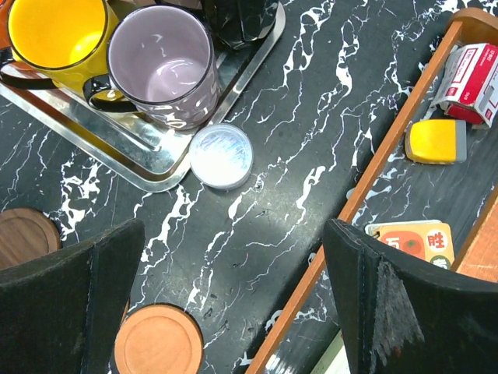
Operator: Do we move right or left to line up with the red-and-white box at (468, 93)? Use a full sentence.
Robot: Relative to my fingers, the red-and-white box is on my right.
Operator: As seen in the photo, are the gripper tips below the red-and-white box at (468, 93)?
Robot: Yes.
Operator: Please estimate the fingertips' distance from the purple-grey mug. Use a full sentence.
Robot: The gap between the jaw tips and the purple-grey mug is about 24.7cm.
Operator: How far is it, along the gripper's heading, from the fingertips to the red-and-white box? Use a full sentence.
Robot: Along where the gripper points, the separation between its tips and the red-and-white box is 17.4cm.
